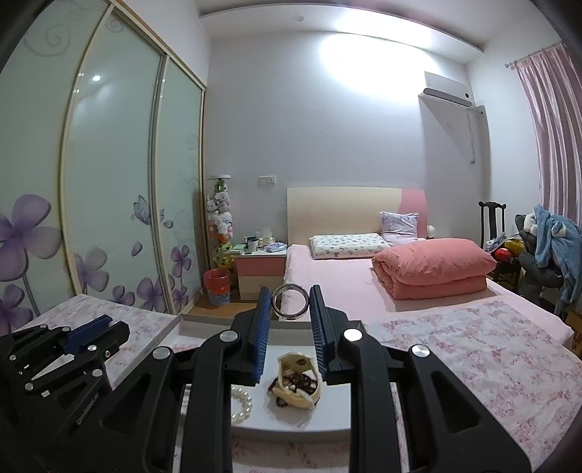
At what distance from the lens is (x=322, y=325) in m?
0.087

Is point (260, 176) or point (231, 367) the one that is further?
point (260, 176)

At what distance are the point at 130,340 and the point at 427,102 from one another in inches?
121.60

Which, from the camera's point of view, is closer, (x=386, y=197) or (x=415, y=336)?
(x=415, y=336)

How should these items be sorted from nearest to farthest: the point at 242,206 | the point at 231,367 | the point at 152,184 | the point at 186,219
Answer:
the point at 231,367, the point at 152,184, the point at 186,219, the point at 242,206

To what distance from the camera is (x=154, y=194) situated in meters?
1.352

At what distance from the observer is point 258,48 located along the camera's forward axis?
6.278 feet

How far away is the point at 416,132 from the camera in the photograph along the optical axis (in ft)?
6.624

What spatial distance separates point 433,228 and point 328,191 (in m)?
1.221

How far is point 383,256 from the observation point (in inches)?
51.91

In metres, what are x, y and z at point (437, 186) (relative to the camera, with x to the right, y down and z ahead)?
(1.648, -0.563, 2.100)

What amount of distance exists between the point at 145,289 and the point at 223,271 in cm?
84.5

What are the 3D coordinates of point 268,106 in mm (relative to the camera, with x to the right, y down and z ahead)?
(-233, -1349, 2041)

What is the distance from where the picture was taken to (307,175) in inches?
84.63

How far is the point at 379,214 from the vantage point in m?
2.096

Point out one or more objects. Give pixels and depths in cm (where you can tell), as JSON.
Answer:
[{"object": "silver metal ring", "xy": [291, 301]}, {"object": "shallow grey tray", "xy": [182, 324], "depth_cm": 35.5}, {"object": "yellow strap", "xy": [299, 382], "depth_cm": 24.1}]

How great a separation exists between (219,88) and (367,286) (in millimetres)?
2428

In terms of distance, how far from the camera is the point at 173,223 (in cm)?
164.2
